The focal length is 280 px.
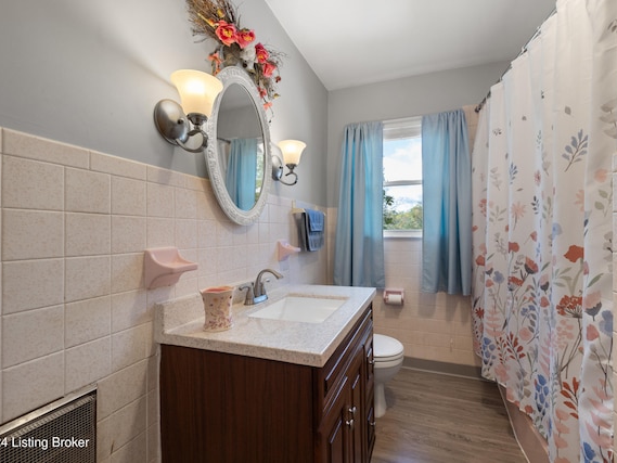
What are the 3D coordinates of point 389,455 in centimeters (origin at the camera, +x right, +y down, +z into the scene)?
(45, 122, 149)

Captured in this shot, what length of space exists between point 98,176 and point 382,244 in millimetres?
2064

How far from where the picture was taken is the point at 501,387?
6.14 feet

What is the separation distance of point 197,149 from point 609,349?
1.48 metres

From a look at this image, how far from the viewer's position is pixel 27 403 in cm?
65

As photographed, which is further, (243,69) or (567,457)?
(243,69)

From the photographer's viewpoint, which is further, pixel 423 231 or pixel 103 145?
pixel 423 231

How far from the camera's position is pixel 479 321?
80.2 inches

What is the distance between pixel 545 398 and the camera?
1.14 meters

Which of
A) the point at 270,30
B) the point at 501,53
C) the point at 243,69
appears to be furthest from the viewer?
the point at 501,53

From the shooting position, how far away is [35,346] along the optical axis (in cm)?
66

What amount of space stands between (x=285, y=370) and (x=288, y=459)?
0.25 m

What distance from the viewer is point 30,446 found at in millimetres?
642

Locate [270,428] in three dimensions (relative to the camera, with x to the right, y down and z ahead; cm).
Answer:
(-11, 58, 81)

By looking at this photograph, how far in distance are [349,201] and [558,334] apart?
1.71 m

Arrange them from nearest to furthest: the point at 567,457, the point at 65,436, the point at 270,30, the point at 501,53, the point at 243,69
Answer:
the point at 65,436 < the point at 567,457 < the point at 243,69 < the point at 270,30 < the point at 501,53

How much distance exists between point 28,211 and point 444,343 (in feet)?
8.61

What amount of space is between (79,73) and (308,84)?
1.79 meters

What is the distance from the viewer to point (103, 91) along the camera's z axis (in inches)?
32.2

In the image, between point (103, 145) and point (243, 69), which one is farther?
point (243, 69)

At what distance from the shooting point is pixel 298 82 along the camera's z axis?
6.82 ft

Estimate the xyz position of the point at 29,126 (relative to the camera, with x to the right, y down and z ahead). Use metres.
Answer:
(-0.65, -0.25, 0.66)

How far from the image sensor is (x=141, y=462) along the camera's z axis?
91 cm
